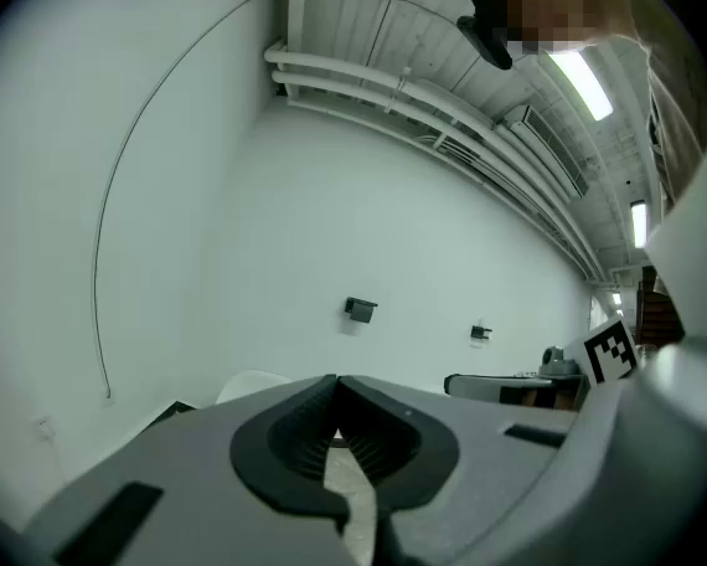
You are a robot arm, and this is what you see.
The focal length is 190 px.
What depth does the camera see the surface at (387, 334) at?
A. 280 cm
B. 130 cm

B.

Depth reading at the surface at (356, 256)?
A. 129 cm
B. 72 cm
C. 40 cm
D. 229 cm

A.

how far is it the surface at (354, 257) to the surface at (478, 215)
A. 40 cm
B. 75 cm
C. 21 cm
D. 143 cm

D.

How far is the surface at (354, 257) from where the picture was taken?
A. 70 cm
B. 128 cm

B.

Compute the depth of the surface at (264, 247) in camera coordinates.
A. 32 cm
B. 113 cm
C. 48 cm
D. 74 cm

B.

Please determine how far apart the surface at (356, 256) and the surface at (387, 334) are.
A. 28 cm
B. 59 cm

B.

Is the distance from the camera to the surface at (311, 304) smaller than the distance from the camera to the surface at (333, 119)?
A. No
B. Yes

B.

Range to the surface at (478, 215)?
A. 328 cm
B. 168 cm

B.

